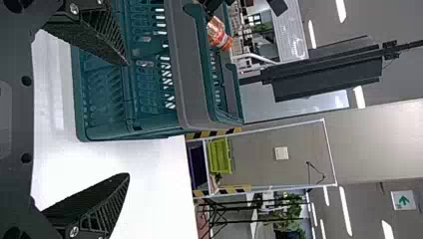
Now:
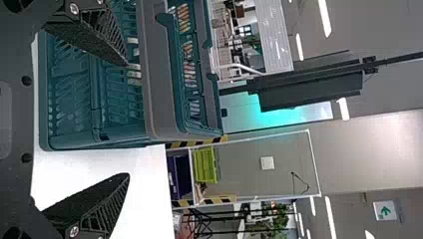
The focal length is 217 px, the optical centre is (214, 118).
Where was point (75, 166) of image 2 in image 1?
[107, 156]
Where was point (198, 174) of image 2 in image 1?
[212, 165]
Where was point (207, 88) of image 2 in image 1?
[227, 78]
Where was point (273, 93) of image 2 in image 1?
[288, 82]
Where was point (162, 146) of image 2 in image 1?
[181, 138]
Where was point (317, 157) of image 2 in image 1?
[333, 147]
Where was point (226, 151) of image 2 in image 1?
[240, 142]
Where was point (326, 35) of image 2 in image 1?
[341, 20]
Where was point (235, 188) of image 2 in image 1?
[249, 179]
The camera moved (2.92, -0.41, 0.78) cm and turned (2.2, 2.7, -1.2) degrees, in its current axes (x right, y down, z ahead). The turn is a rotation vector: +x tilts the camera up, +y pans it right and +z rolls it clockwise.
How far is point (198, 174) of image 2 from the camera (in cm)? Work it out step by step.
Match in image 1: (212, 165)
Lens distortion: small
Corrected for the turn = (212, 165) rotated by (-2.2, -2.7, 1.2) degrees = (201, 174)
Parallax in x = 201 - 198 = 3 px, too small to triangulate
Depth by eye: about 207.1 cm
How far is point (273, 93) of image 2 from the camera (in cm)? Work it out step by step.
Match in image 1: (288, 82)
Lens distortion: small
Corrected for the turn = (288, 82) rotated by (-2.2, -2.7, 1.2) degrees = (277, 92)
Parallax in x = 277 - 273 = 4 px, too small to triangulate
Depth by eye: about 158.5 cm
